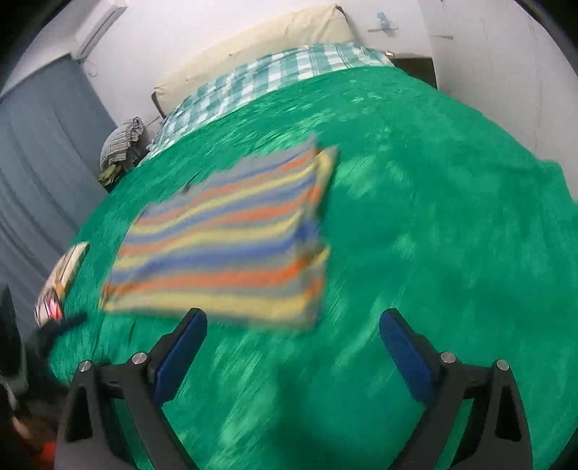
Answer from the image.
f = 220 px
Locate a green blanket and estimate the distance from the camera (inches). Return JSON.

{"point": [415, 188], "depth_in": 7}

Which one is closer up, the spot at pixel (146, 237) or the spot at pixel (139, 133)? Return JSON.

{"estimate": "spot at pixel (146, 237)"}

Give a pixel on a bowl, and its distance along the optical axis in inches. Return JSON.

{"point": null, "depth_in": null}

